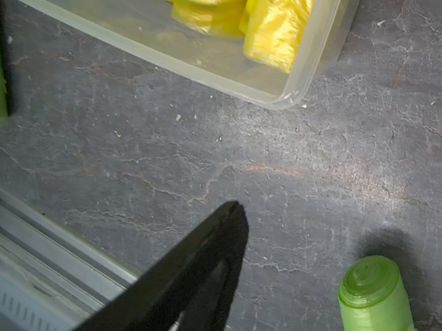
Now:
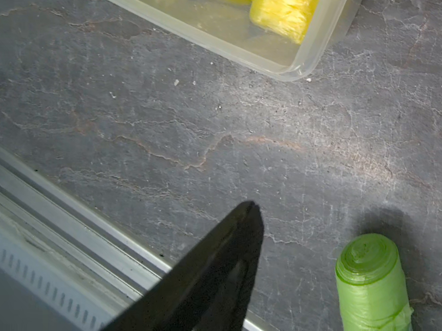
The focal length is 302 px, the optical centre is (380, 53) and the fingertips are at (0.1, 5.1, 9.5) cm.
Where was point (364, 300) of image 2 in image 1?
[367, 323]
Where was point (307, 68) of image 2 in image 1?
[297, 96]
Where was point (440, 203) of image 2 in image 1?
[438, 220]
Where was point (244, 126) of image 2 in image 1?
[245, 156]
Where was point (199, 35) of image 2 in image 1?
[195, 71]
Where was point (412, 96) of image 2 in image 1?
[404, 115]
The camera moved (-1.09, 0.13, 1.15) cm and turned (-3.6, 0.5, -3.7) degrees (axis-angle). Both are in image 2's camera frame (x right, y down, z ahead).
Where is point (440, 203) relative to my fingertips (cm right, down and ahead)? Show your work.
Same point in image 1: (438, 220)
Lens distortion: small
Corrected for the turn = (438, 220) rotated by (3.6, -0.5, 3.7) degrees = (424, 199)
Shift in x = 424 - 440 = -16 px
Pixels from centre = 424 - 380 = 44 px
Depth = (focal length * move right - pixels from centre * move ahead) / shift = (302 * (-1.09) - 44 * 1.15) / (-16) = (-329.18 - 50.6) / (-16) = -379.78 / (-16) = 23.7 cm
Right of the camera: about 4.7 cm
Down from the camera: about 11.1 cm
From the fingertips = (right, down, depth) - fingertips = (4.7, 11.1, 23.7) - (0.1, 5.1, 9.5) = (4.6, 6.0, 14.2) cm
Would closing now pinch that exact spot? no
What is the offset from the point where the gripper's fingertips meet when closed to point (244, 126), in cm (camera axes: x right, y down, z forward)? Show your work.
Same point in image 1: (245, 156)
Lens distortion: small
Corrected for the turn = (245, 156) rotated by (3.6, -0.5, 3.7) degrees = (239, 127)
Shift in x = 239 - 244 = -5 px, too small to triangulate
Depth by eye: about 26.9 cm
Right of the camera: about -12.1 cm
Down from the camera: about 6.1 cm
From the fingertips = (right, down, depth) - fingertips = (-12.1, 6.1, 26.9) - (0.1, 5.1, 9.5) = (-12.2, 1.0, 17.4) cm
Would closing now pinch that exact spot? no
